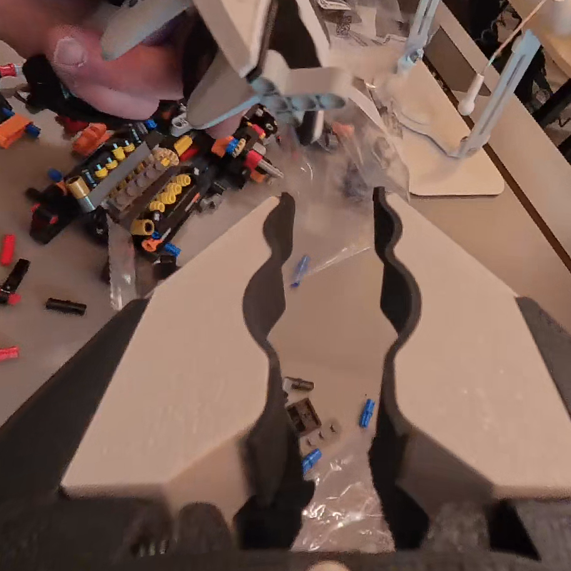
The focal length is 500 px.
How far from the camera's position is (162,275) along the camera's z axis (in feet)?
0.89

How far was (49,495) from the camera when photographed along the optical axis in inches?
2.64

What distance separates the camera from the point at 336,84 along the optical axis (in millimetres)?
119

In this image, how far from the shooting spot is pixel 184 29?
200 mm

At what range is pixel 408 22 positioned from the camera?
61.5 centimetres

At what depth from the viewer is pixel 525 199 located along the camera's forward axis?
1.655ft

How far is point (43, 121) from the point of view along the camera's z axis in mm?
291

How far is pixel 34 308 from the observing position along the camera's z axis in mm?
237
